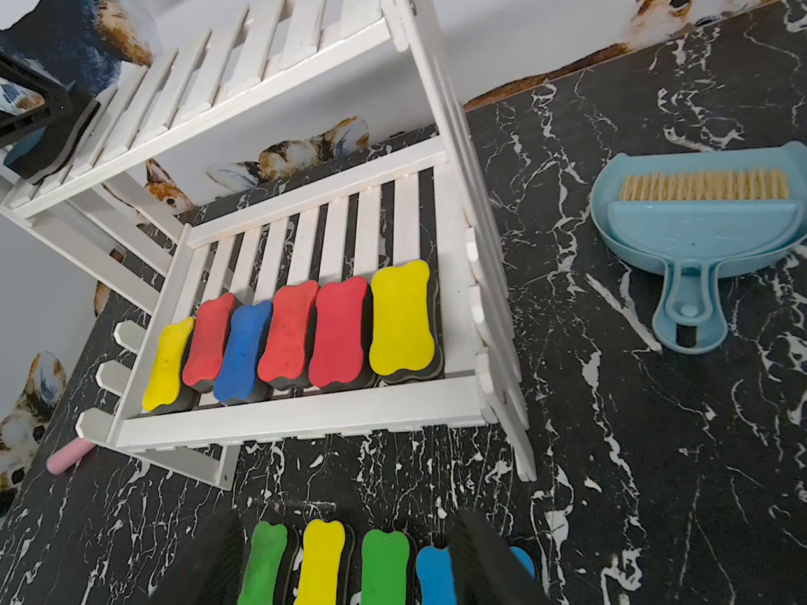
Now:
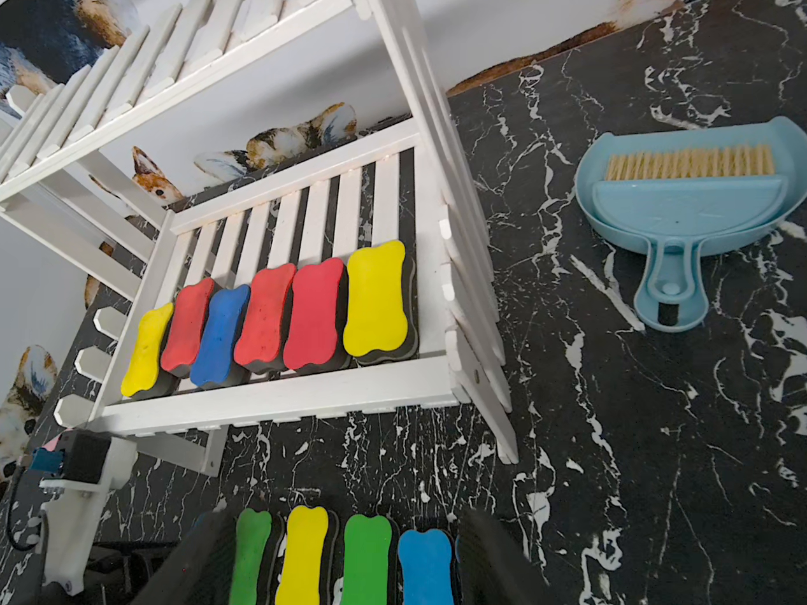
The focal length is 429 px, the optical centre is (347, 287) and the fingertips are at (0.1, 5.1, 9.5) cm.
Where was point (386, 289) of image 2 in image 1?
[412, 309]
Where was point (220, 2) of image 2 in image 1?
[253, 27]
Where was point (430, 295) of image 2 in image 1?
[454, 315]
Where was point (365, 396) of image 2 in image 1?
[392, 415]
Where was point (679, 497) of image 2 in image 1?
[698, 518]
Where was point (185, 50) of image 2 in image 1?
[219, 74]
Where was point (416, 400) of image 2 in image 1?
[443, 420]
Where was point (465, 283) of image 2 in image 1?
[489, 303]
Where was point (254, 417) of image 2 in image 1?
[277, 434]
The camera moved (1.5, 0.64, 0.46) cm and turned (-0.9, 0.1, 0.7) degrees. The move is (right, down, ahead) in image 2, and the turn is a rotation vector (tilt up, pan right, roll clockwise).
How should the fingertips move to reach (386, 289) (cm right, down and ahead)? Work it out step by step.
Match in image 1: (412, 309)
Lens distortion: small
Without the rotation = (412, 309) rotated by (0.9, -0.1, -0.7) degrees = (411, 301)
Shift in x = 411 − 386 = 25 px
Pixels from centre = 411 − 347 = 64 px
Depth = (focal length × move right − pixels from centre × move ahead) ÷ shift = (429 × 1.5 − 64 × 0.46) ÷ 25 = (643.5 − 29.44) ÷ 25 = 614.06 ÷ 25 = 24.6 cm
Right of the camera = (x − centre x) × depth ÷ focal length = (386 − 347) × 24.6 ÷ 429 = 2.2 cm
Down from the camera = (y − centre y) × depth ÷ focal length = (289 − 287) × 24.6 ÷ 429 = 0.1 cm
Offset = (right, down, depth) − fingertips = (2.2, 0.1, 24.6) − (0.1, 5.1, 9.5) = (2.1, -5.0, 15.1) cm
Is that point where the fingertips would close? no
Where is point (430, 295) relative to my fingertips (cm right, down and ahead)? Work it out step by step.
Match in image 1: (454, 315)
Lens distortion: small
Without the rotation = (454, 315) rotated by (0.9, -0.1, -0.7) degrees = (453, 307)
Shift in x = 453 − 430 = 23 px
Pixels from centre = 453 − 347 = 106 px
Depth = (focal length × move right − pixels from centre × move ahead) ÷ shift = (429 × 1.5 − 106 × 0.46) ÷ 23 = (643.5 − 48.76) ÷ 23 = 594.74 ÷ 23 = 25.9 cm
Right of the camera = (x − centre x) × depth ÷ focal length = (430 − 347) × 25.9 ÷ 429 = 5.0 cm
Down from the camera = (y − centre y) × depth ÷ focal length = (295 − 287) × 25.9 ÷ 429 = 0.5 cm
Offset = (right, down, depth) − fingertips = (5.0, 0.5, 25.9) − (0.1, 5.1, 9.5) = (4.9, -4.6, 16.4) cm
Is that point where the fingertips would close? no
